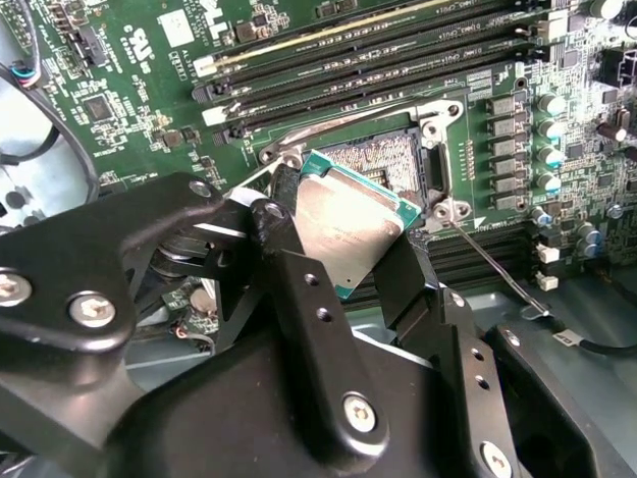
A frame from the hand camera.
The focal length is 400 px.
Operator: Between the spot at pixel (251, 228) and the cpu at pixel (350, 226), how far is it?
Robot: 4.2 centimeters
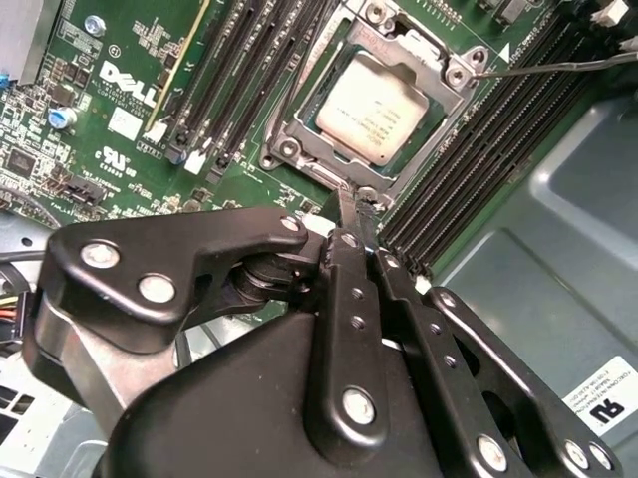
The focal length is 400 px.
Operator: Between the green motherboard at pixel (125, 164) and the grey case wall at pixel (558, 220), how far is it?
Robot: 20.8 centimeters
